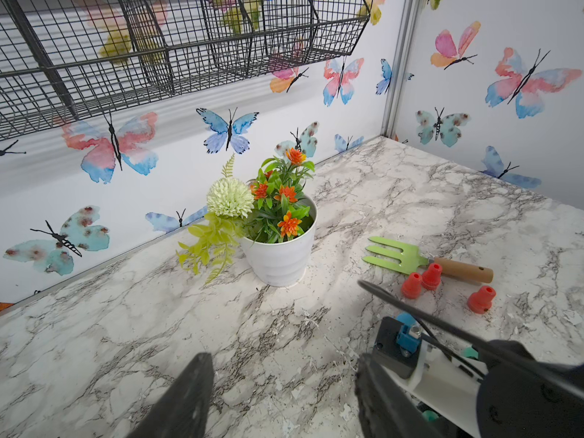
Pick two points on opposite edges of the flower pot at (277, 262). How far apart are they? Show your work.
Physical span ≈ 11.7 cm
Edge pixels: (253, 271), (315, 227)
Apparent span = √((315 − 253)² + (271 − 227)²) = 76 px
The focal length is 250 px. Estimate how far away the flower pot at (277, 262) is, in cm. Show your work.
Distance from the camera = focal length × physical span / apparent span = 250 × 11.7 / 76 = 38.5 cm
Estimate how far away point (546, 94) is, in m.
0.526
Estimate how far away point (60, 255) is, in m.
0.452
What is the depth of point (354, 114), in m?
0.733
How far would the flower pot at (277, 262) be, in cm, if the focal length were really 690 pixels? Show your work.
Distance from the camera = focal length × physical span / apparent span = 690 × 11.7 / 76 = 106.2 cm
